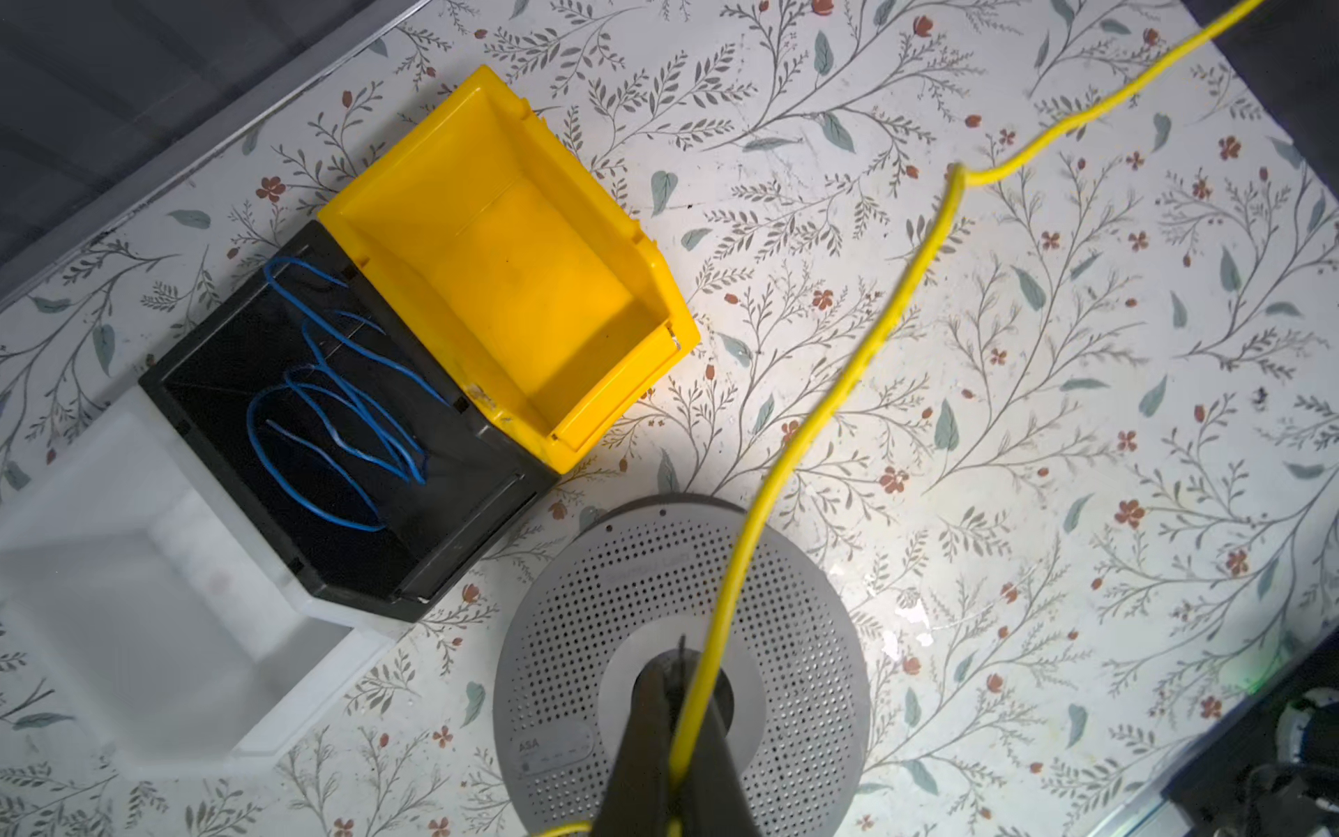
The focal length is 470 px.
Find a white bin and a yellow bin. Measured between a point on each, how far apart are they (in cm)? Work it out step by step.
White bin: pixel (197, 660), depth ≈ 28.5 cm
Yellow bin: pixel (485, 234), depth ≈ 32.4 cm
Offset in the image plane ≈ 30.2 cm
Depth offset = 32.4 - 28.5 = 3.9 cm
Straight-line distance = √(offset in the image plane² + depth offset²) = √(30.2² + 3.9²) = 30.5 cm
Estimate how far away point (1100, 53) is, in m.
0.340
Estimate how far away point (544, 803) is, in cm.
24.5
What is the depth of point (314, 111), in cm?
33.1
